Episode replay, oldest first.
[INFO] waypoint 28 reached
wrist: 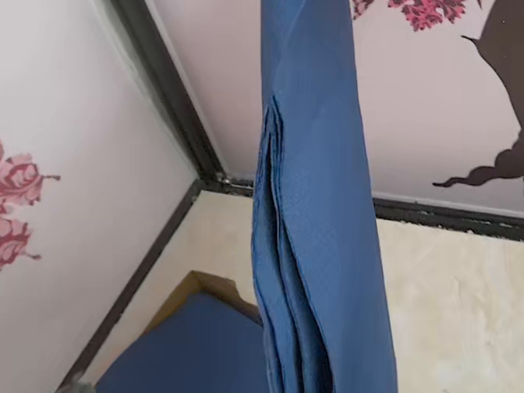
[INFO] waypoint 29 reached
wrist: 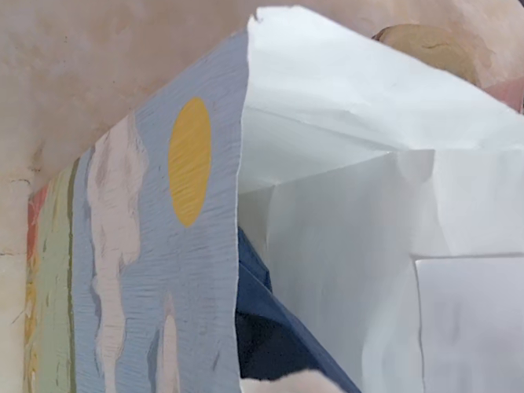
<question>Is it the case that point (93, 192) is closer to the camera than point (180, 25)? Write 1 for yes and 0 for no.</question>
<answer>1</answer>
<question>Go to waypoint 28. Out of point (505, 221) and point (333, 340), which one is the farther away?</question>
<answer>Point (505, 221).</answer>
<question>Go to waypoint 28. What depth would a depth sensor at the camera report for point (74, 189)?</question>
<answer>72.0 cm.</answer>
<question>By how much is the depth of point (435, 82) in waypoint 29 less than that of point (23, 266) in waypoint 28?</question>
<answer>50.9 cm.</answer>
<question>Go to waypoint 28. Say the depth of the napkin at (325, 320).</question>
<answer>15.3 cm.</answer>
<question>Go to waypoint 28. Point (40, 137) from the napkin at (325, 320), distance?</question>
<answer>59.6 cm.</answer>
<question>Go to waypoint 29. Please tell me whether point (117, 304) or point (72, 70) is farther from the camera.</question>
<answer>Point (72, 70).</answer>
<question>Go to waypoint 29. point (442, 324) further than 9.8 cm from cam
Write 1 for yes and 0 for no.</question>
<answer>1</answer>
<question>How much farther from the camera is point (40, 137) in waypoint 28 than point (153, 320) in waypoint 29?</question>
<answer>53.4 cm.</answer>
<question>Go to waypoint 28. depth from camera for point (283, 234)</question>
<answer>14.5 cm.</answer>
